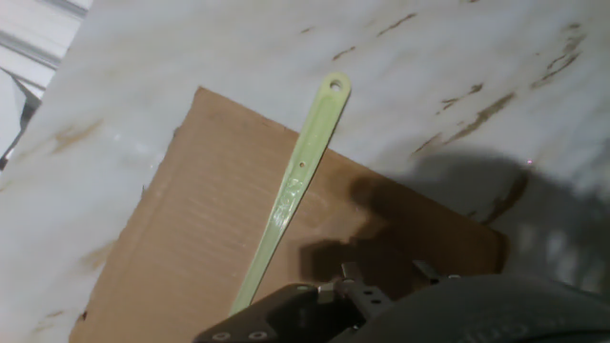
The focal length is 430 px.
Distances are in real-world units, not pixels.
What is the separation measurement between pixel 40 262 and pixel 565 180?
43.9 cm

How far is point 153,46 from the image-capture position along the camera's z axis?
350 mm

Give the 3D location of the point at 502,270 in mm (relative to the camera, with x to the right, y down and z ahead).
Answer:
(164, 83, 370)

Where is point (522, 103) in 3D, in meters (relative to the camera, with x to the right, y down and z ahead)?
(0.184, -0.061, 0.377)

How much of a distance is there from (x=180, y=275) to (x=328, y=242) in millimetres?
120

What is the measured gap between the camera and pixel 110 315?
1.103 feet

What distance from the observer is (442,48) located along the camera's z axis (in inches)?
14.65

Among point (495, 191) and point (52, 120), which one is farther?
point (495, 191)

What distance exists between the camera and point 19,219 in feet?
1.102

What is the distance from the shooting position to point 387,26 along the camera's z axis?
0.368 metres

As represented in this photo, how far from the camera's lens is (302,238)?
35.1cm

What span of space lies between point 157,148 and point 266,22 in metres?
0.136

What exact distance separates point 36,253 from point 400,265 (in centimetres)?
28.9

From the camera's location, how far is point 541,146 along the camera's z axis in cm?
37.8

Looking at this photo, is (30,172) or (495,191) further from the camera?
(495,191)

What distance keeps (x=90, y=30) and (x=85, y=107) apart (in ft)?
0.205

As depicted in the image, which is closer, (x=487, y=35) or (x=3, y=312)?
(x=3, y=312)

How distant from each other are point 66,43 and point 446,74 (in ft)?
1.028

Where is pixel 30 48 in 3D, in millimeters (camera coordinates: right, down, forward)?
(-223, -99, 343)

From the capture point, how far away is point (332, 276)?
351 millimetres

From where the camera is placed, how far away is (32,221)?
0.337 m
